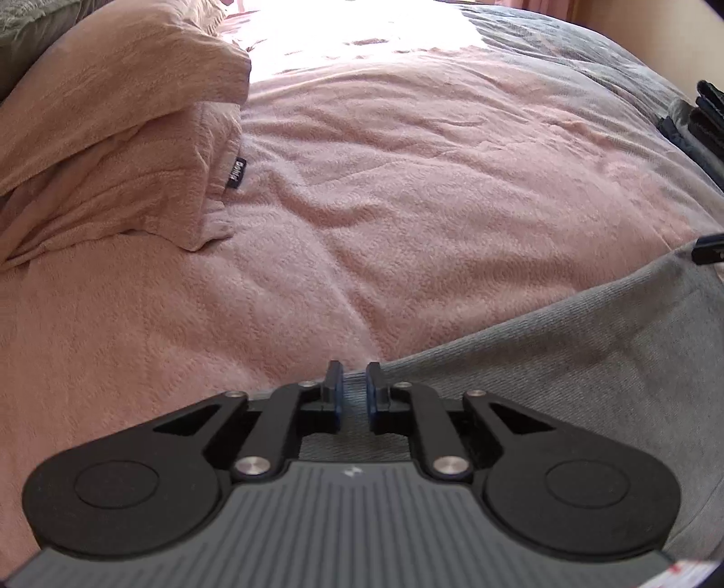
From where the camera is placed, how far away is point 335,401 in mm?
106

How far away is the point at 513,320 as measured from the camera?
0.17 m

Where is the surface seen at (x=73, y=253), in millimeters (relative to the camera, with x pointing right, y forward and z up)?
(-248, 222, 34)

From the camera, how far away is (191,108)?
216mm

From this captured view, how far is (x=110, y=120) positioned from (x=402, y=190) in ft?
0.79

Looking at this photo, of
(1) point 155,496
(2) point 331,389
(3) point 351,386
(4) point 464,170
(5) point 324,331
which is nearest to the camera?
(1) point 155,496

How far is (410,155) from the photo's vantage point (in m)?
0.27

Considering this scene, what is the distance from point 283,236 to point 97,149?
0.616ft

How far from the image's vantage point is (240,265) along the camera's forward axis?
0.21 m

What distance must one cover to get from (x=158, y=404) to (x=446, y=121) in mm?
336

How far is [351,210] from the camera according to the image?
23.7 centimetres

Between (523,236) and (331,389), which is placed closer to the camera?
(331,389)

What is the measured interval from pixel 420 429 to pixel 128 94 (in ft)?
0.95

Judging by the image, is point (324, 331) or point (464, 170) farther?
point (464, 170)

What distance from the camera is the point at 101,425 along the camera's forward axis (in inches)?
5.87

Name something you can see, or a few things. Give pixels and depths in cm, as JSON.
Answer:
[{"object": "pink bedspread", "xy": [407, 190], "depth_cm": 24.0}]

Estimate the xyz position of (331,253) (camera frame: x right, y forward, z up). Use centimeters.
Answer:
(-1.4, 22.1, 2.6)

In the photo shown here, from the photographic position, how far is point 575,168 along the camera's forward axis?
10.09 inches
